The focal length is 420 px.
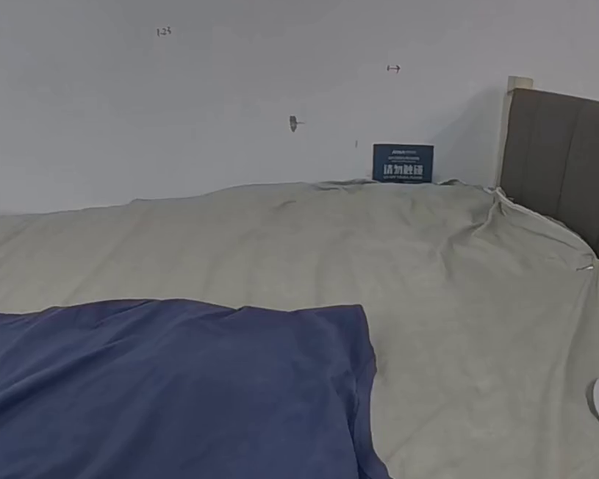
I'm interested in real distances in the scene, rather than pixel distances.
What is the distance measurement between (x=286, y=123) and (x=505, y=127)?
0.610 meters

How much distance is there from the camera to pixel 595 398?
346 mm

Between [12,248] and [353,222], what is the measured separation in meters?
0.782

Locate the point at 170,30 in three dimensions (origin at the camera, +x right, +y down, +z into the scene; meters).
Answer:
(-0.345, -0.579, 1.030)

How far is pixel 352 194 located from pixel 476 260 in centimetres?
42.7

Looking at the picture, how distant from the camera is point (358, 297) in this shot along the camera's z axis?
22.75 inches

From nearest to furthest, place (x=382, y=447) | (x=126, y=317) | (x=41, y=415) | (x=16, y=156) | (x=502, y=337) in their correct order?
(x=382, y=447)
(x=41, y=415)
(x=502, y=337)
(x=126, y=317)
(x=16, y=156)

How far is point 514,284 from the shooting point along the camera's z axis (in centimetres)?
58.4

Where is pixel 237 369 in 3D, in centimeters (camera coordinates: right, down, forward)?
(-6.6, 13.5, 42.2)

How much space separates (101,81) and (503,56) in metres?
1.136

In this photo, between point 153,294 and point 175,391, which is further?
point 153,294

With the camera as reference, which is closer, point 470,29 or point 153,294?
point 153,294

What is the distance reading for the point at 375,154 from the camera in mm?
1172

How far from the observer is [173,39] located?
40.91 inches

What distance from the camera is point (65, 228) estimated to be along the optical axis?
37.00 inches

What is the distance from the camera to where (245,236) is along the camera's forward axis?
800 millimetres

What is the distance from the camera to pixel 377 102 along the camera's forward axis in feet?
3.670

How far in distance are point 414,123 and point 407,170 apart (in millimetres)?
139

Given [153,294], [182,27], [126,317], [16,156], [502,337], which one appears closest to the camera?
[502,337]

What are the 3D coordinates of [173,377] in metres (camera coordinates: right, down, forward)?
(-0.133, 0.140, 0.406)

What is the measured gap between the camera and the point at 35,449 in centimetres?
32.8

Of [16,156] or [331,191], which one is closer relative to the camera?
[331,191]

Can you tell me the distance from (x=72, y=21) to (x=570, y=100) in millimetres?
1273
